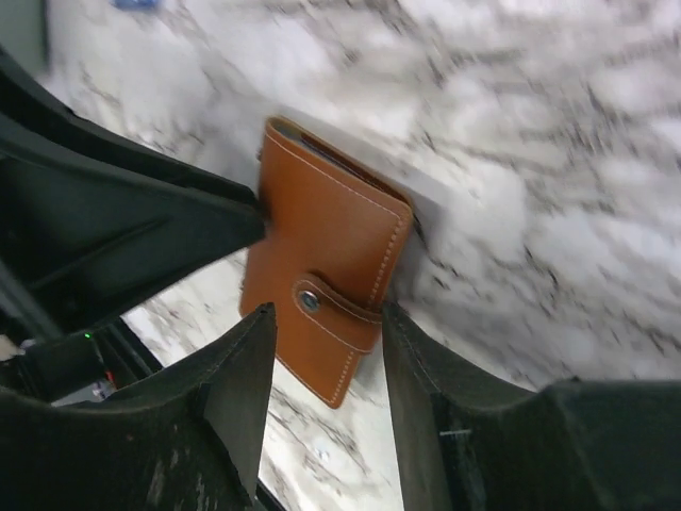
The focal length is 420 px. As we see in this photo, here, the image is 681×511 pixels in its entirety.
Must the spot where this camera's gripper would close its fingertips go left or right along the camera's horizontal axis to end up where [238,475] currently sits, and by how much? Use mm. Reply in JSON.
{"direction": "left", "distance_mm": 19}

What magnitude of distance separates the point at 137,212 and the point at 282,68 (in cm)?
8.0

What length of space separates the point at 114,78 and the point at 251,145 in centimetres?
13.7

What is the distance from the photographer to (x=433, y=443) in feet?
0.206

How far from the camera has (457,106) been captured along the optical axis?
0.127 m

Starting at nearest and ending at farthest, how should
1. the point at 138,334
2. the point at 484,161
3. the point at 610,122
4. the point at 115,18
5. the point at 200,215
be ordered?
the point at 610,122
the point at 484,161
the point at 200,215
the point at 115,18
the point at 138,334

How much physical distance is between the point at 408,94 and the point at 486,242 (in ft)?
0.179

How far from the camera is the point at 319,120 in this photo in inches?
6.44

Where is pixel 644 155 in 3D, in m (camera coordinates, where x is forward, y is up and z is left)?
(0.101, 0.025, -0.073)

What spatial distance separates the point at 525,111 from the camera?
115 millimetres

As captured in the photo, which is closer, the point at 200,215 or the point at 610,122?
the point at 610,122

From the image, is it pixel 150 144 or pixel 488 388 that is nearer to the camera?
pixel 488 388

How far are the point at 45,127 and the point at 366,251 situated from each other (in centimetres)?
12.5

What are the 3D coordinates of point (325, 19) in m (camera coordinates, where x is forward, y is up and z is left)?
(0.148, 0.085, 0.007)

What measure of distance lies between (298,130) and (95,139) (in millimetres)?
77

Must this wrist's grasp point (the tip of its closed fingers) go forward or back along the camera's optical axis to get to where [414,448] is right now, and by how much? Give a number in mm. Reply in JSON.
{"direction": "back", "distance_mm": 69}

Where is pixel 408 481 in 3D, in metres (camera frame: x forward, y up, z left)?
(0.090, -0.049, -0.014)

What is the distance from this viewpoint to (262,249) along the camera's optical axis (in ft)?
0.615

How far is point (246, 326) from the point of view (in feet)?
0.392

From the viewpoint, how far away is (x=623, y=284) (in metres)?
0.112

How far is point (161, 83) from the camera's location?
22.9cm

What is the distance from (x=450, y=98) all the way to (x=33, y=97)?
5.74 inches

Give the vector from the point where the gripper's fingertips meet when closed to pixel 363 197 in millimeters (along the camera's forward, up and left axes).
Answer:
(-9, 40, -12)

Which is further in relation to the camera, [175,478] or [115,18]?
[115,18]

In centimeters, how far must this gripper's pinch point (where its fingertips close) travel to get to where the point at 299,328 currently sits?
4.1

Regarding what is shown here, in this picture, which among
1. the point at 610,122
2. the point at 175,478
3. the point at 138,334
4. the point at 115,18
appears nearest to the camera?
the point at 175,478

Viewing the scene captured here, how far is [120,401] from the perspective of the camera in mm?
67
